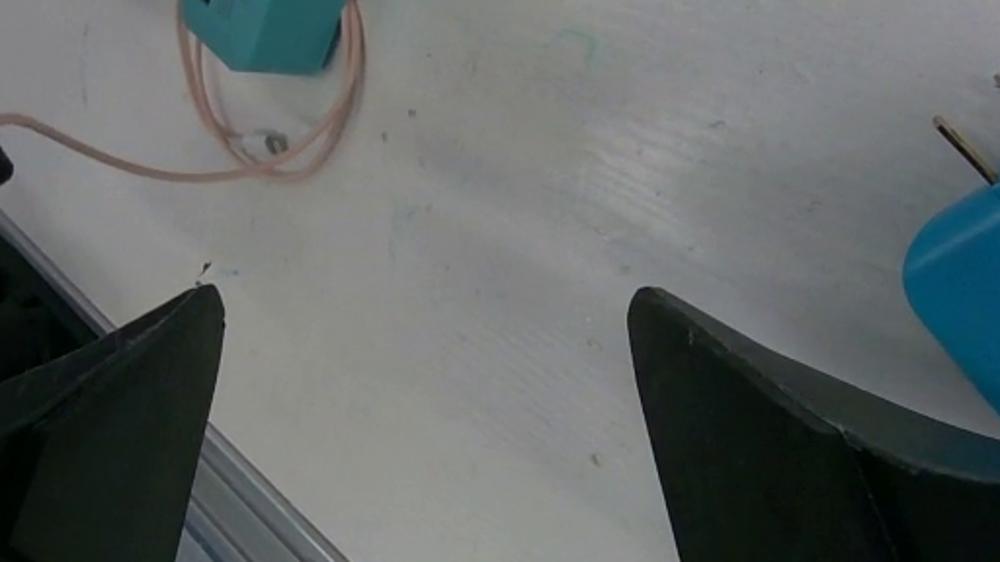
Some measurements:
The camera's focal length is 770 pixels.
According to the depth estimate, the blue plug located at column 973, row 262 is 15 cm from the camera.
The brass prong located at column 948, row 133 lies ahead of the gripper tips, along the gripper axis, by 3 cm.
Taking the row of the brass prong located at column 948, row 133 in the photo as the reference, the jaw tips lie below it.
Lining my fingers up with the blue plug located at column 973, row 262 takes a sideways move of 11 cm to the right.
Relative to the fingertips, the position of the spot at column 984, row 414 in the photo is lower.
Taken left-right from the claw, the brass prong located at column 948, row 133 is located 11 cm to the right.
